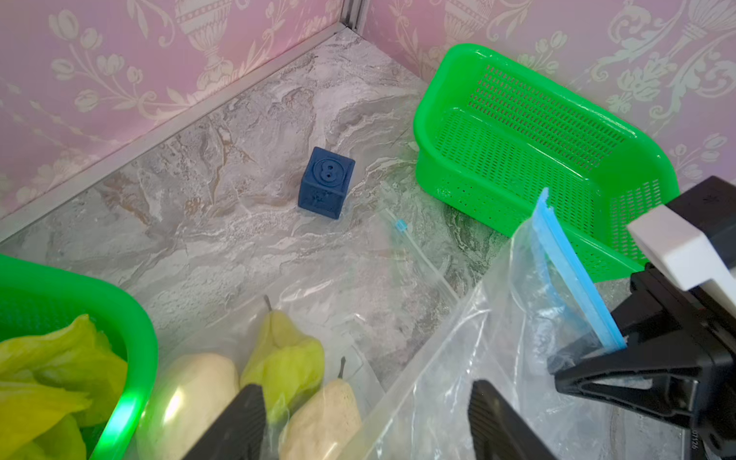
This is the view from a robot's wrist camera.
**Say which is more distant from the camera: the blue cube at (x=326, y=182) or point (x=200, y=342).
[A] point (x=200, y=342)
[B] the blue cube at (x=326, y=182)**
B

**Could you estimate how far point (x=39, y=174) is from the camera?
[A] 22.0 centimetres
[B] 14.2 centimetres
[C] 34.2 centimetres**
C

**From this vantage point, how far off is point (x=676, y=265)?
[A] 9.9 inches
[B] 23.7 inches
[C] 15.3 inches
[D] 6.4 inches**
D

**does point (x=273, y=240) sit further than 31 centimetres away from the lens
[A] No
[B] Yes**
B

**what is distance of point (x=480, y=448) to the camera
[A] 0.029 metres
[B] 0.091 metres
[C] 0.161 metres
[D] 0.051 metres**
B

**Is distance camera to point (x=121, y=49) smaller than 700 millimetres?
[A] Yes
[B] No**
A

